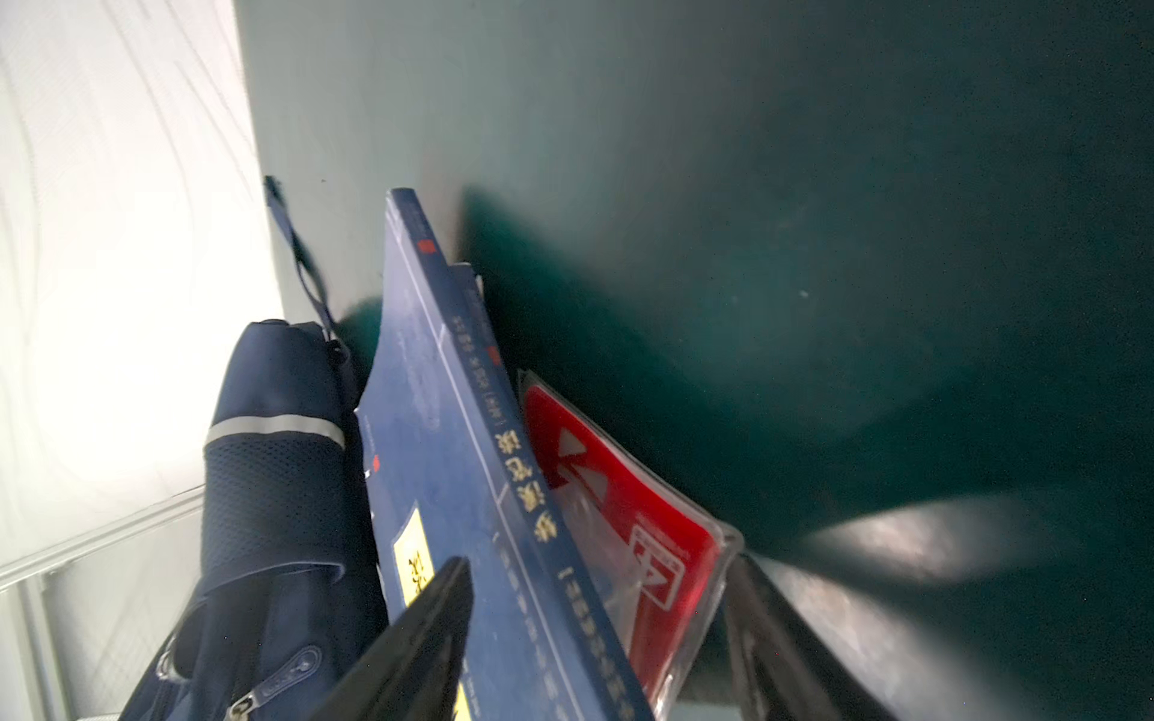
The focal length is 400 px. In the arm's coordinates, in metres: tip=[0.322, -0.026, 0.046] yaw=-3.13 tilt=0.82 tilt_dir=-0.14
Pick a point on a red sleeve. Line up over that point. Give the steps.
Red sleeve: at (624, 499)
Going straight down, the gripper lands at: (587, 581)
Error right in the image ≈ -0.013 m (measured in the arm's xy plane; from this camera angle, the point appears right of the landing spot)
Error up in the image ≈ -0.001 m
Image right, in the arm's axes = (cos(yaw), sin(yaw)) = (cos(-3.13), sin(-3.13)) = (-1.000, -0.012)
Image up, in the arm's axes = (-sin(yaw), cos(yaw)) = (0.012, -1.000)
Move = error right * image right + error up * image up = -0.013 * (-1.000, -0.012) + (-0.001) * (0.012, -1.000) = (0.013, 0.001) m
Goal = tip + move = (0.322, -0.026) + (0.013, 0.001) = (0.335, -0.025) m
Distance to move = sqrt(0.013^2 + 0.001^2) = 0.013 m
Lined up already (within 0.02 m)? 0.013 < 0.02, so yes
